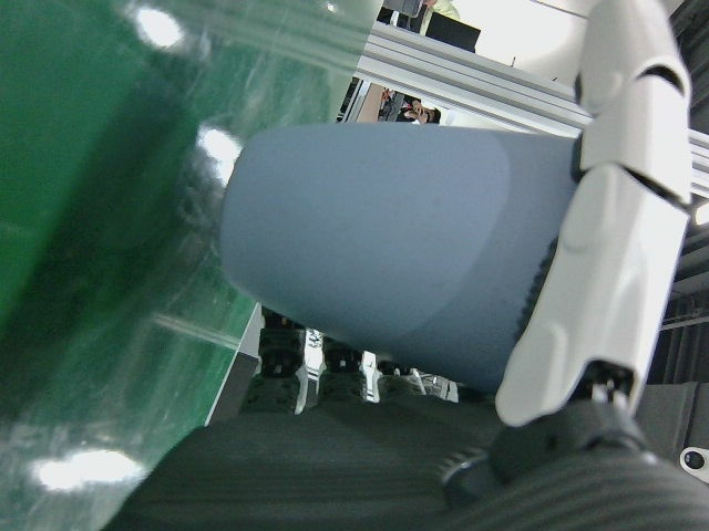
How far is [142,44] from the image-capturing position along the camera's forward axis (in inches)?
4.09

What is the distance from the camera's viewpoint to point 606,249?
0.077 metres

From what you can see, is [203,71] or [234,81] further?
[234,81]

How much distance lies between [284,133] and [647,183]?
0.287 ft

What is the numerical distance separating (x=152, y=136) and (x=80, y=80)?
3.0 cm

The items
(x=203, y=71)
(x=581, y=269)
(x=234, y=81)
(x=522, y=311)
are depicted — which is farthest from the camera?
(x=234, y=81)

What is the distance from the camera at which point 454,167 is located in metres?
0.113

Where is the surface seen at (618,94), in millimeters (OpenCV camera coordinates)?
(46, -31, 90)

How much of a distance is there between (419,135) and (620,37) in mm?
44

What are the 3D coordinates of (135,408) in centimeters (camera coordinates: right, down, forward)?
(-7.4, 4.7, 17.2)

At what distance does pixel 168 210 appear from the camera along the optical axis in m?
0.143

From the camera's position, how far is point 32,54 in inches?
3.09

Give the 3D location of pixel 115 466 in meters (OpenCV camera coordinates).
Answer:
(-0.080, 0.066, 0.171)

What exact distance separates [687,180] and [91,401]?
5.71 inches

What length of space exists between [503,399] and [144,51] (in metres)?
0.097

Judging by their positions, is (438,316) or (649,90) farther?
(438,316)

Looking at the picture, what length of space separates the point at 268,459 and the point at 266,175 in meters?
0.071

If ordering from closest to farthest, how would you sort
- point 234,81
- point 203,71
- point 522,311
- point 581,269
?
1. point 581,269
2. point 522,311
3. point 203,71
4. point 234,81

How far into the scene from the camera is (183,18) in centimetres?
11.5

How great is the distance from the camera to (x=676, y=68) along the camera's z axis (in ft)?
0.306

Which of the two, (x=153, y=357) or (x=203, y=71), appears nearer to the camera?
(x=203, y=71)

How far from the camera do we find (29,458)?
0.118 meters

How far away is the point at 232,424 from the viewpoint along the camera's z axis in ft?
0.330
